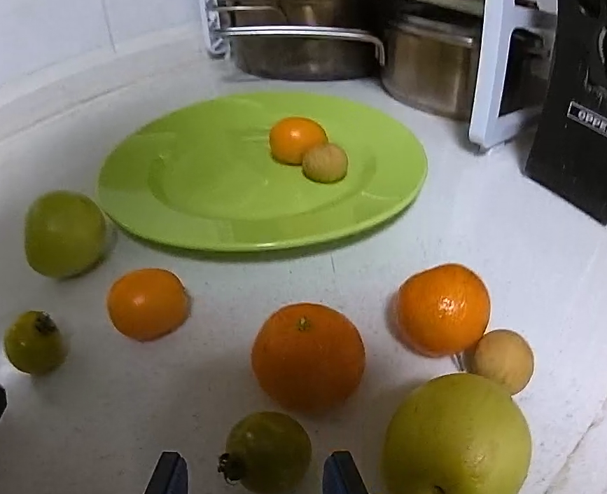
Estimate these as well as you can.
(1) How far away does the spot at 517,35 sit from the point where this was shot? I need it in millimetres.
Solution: 293 millimetres from the camera.
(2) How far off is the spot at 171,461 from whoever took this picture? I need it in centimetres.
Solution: 9.6 centimetres from the camera.
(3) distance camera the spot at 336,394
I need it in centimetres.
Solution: About 14.3 centimetres.
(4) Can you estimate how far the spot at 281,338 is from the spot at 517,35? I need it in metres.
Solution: Estimated: 0.316 metres.
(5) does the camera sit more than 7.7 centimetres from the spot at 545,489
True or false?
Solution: true
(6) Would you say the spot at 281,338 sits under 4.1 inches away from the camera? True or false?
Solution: false
